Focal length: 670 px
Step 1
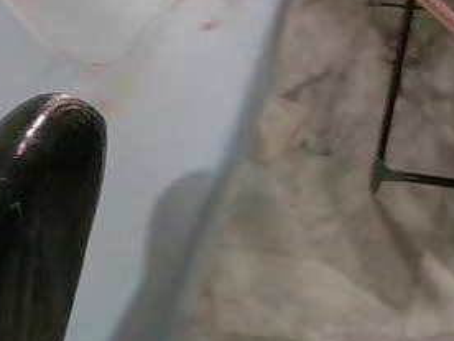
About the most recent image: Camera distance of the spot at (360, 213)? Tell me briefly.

The depth of the spot at (360, 213) is 116.4 centimetres.

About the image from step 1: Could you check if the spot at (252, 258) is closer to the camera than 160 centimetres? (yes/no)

yes

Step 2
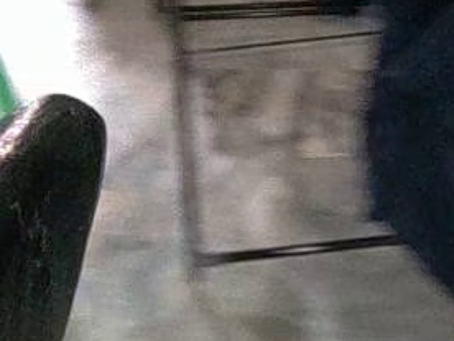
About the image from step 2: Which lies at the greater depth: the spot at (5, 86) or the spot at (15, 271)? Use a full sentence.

Of the spot at (5, 86) and the spot at (15, 271), the more remote from the camera is the spot at (5, 86).

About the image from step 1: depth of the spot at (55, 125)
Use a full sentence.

The z-distance from the camera to the spot at (55, 125) is 8.7 centimetres.

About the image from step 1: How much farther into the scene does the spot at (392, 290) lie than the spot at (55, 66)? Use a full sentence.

Seen from the camera, the spot at (392, 290) lies further off than the spot at (55, 66) by about 86.4 centimetres.

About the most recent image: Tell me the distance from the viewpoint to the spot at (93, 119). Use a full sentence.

The camera sees the spot at (93, 119) at a depth of 9.6 centimetres.

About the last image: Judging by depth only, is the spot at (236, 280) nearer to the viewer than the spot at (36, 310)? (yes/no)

no

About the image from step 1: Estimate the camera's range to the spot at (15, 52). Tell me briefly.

The spot at (15, 52) is at a depth of 19.5 centimetres.

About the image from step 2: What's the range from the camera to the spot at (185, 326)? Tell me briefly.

The spot at (185, 326) is at a depth of 101.1 centimetres.

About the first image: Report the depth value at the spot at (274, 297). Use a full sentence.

By my estimate, the spot at (274, 297) is 102.4 centimetres from the camera.

